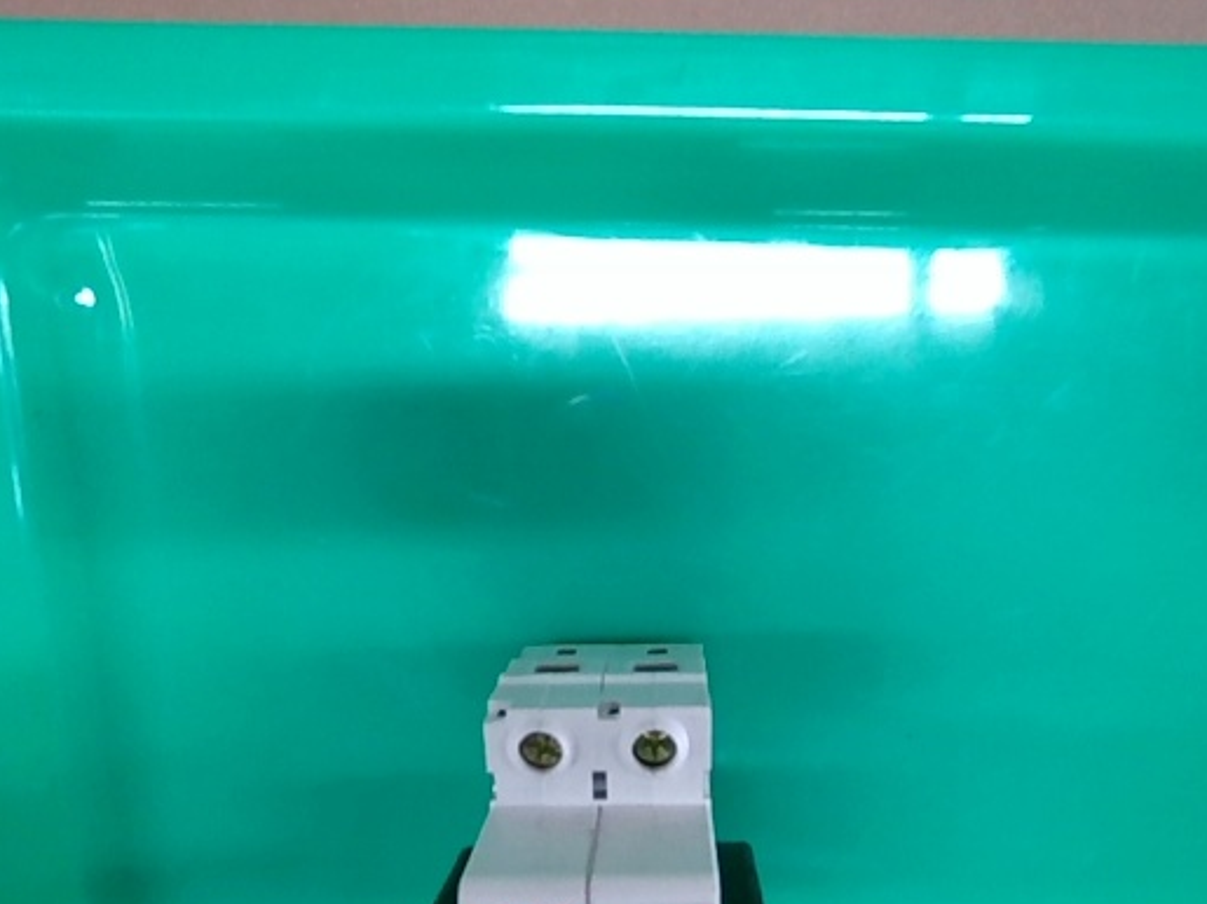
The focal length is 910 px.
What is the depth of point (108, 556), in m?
0.182
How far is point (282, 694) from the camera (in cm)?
18.9
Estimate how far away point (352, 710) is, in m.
0.191
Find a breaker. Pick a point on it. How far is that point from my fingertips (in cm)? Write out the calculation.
Where the fingertips would meet: at (604, 893), depth ≈ 16.4 cm
Breaker: at (594, 881), depth ≈ 12.7 cm
Forward = object depth - fingertip depth = 12.7 - 16.4 = -3.7 cm
Right of the fingertips ≈ 0.1 cm
Down from the fingertips ≈ -1.5 cm
Total distance = √(forward² + right² + down²) = √((-3.7)² + 0.1² + (-1.5)²) = 4.0 cm
